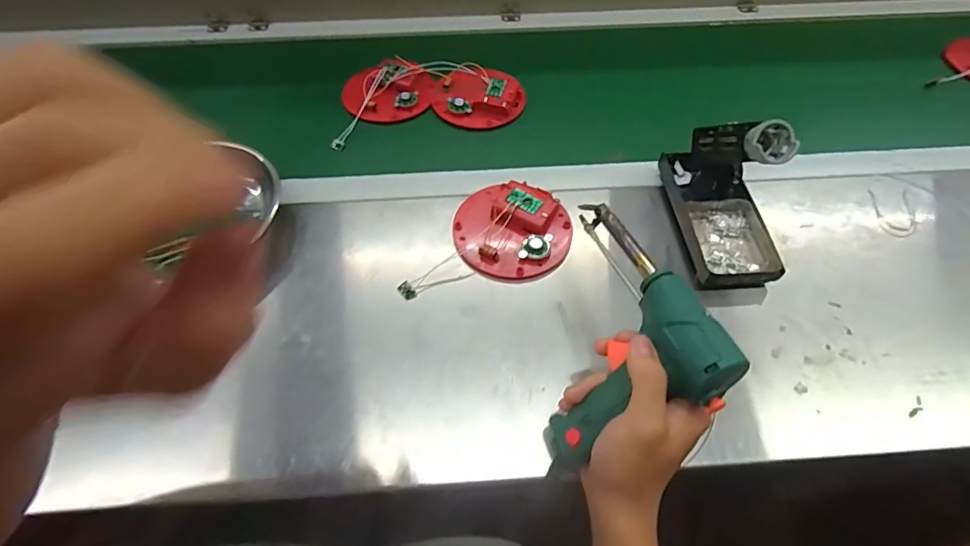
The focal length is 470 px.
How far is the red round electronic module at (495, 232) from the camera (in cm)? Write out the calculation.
Opposite edges: (399, 285), (565, 258)
Physical size ~ 16.8 cm
Size in pixels = sqrt((565 - 399)**2 + (285 - 258)**2) = 168 px
Distance = focal length * physical size / size in pixels = 470 * 16.8 / 168 = 47.0 cm
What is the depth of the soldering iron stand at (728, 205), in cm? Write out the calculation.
Opposite edges: (729, 123), (729, 289)
Physical size ~ 15.9 cm
Size in pixels = 289 - 123 = 166 px
Distance = focal length * physical size / size in pixels = 470 * 15.9 / 166 = 45.0 cm
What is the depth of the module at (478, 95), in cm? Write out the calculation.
Opposite edges: (432, 98), (526, 98)
Physical size ~ 12.2 cm
Size in pixels = 526 - 432 = 94 px
Distance = focal length * physical size / size in pixels = 470 * 12.2 / 94 = 61.0 cm
